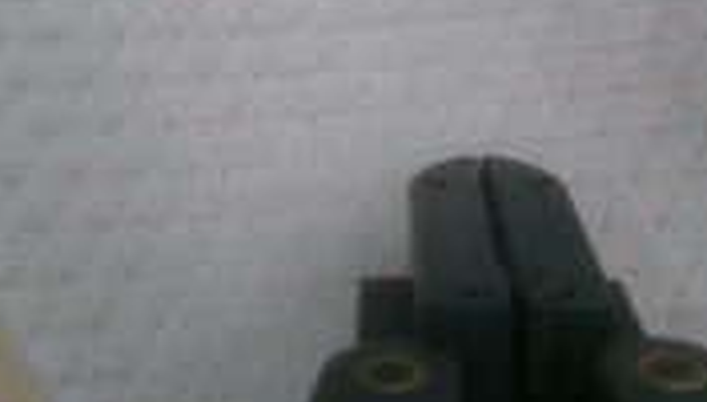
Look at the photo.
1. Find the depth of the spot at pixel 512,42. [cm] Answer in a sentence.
The estimated depth of the spot at pixel 512,42 from the camera is 12.5 centimetres.
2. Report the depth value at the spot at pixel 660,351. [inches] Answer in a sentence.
From the viewpoint of this photo, the spot at pixel 660,351 is 2.8 inches away.
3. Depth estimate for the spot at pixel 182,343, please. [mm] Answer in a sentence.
The camera sees the spot at pixel 182,343 at a depth of 117 millimetres.
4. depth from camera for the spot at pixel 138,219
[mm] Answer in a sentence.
From the viewpoint of this photo, the spot at pixel 138,219 is 120 millimetres away.
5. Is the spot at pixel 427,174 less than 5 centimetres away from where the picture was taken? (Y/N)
N
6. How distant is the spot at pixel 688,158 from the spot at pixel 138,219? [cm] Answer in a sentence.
The spot at pixel 138,219 and the spot at pixel 688,158 are 7.7 centimetres apart.
